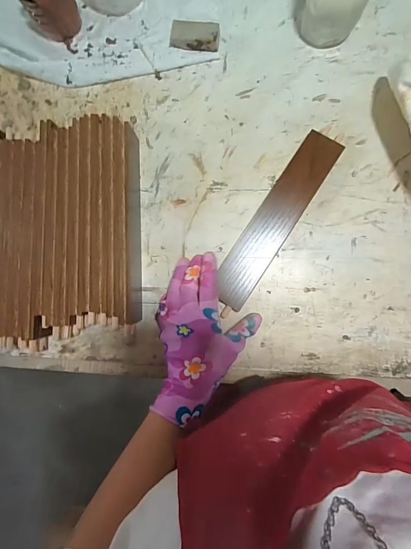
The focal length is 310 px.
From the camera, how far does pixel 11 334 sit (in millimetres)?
384

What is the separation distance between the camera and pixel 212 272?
360mm

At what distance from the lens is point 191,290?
36.5 cm

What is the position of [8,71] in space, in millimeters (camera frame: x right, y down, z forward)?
(-309, -318, 442)

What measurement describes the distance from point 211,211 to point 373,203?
8.41 inches

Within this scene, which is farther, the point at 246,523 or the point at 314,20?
the point at 314,20

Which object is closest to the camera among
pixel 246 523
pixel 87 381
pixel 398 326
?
pixel 246 523

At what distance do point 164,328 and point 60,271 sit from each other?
148 mm

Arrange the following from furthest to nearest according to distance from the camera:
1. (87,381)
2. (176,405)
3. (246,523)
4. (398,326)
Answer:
1. (87,381)
2. (398,326)
3. (176,405)
4. (246,523)

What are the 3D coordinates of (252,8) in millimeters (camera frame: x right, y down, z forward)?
(71, -398, 422)

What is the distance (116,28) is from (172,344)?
0.472 metres

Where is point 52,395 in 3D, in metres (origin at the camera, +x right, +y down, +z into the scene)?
(-0.709, 0.549, 1.458)

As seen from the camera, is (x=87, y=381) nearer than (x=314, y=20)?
No

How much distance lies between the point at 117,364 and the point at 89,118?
12.98 inches

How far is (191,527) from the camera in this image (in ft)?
0.612

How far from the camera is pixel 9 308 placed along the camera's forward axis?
380 mm

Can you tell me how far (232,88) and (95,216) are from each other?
0.269 m

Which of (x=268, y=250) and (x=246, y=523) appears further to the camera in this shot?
(x=268, y=250)

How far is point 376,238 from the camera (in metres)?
0.400

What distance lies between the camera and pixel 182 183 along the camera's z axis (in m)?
0.420

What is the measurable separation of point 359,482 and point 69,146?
17.29 inches

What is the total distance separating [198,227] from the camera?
41.6 cm

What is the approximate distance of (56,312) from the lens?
1.229ft
